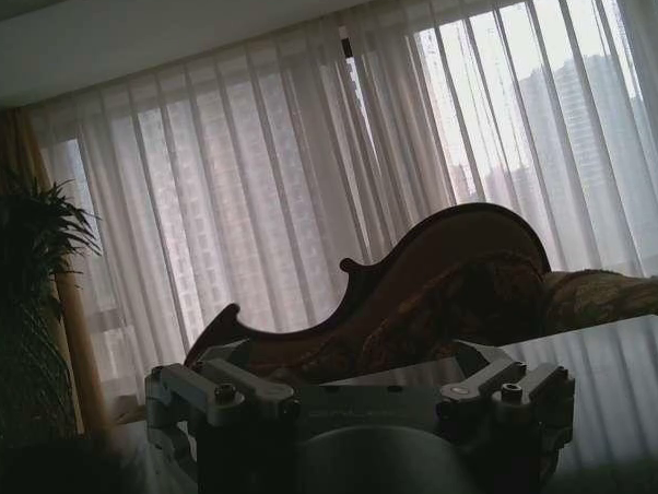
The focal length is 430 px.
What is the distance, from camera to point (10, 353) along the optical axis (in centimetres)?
180.7

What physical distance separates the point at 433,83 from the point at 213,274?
5.432 ft

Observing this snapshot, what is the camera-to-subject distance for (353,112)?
2417 mm

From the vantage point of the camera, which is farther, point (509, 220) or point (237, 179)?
point (237, 179)

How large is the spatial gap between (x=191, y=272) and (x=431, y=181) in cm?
146.7

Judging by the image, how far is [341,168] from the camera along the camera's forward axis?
2.417m

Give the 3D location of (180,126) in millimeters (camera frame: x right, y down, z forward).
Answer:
(-871, -713, 2522)

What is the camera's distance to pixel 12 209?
1723 millimetres

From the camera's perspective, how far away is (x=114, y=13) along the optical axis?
1.822 metres

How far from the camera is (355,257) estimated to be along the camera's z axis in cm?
238.0

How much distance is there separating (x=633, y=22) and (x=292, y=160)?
6.479ft

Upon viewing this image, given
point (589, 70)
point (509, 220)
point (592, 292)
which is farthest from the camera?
point (589, 70)

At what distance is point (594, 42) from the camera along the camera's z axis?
7.500ft

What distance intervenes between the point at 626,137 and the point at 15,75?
124.31 inches

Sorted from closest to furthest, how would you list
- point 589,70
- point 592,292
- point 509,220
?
point 592,292 → point 509,220 → point 589,70

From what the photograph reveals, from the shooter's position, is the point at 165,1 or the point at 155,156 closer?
the point at 165,1

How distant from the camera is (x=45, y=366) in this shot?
6.222ft

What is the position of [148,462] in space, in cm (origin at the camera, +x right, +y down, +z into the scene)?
(-19.4, 23.2, 45.5)

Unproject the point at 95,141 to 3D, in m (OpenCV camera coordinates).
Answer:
(-1.412, -0.640, 2.586)

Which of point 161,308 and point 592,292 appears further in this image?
point 161,308

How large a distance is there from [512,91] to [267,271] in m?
1.690

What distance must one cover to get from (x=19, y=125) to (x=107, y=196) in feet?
2.085

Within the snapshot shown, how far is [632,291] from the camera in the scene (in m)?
1.021
